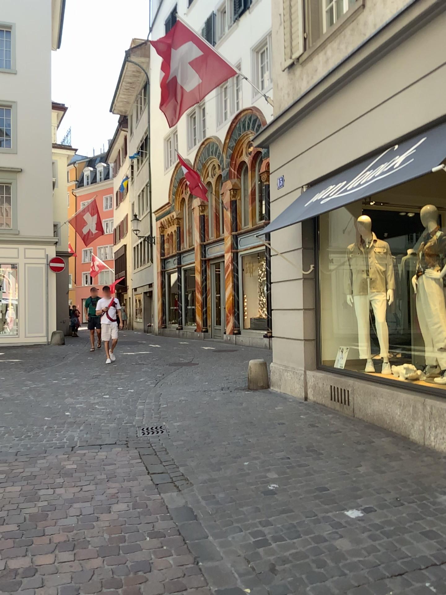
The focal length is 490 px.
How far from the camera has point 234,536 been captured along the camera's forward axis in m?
2.87

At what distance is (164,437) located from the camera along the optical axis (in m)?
4.87

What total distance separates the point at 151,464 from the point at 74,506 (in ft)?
3.03

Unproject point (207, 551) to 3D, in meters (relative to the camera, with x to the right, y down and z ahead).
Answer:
(-0.09, 1.40, 2.72)

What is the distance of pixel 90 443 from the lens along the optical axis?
4645 mm

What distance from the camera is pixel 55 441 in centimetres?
474

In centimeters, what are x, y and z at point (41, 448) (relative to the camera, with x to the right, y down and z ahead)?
(-167, 140, 454)

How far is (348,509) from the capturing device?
10.3ft

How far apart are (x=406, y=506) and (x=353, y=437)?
60.9 inches

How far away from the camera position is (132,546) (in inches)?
108

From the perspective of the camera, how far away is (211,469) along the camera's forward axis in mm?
3969

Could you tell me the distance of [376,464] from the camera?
3.91 meters

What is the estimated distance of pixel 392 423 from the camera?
480 centimetres

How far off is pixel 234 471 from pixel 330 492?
81 cm

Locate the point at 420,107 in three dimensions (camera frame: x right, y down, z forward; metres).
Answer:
(1.80, -1.73, 4.52)
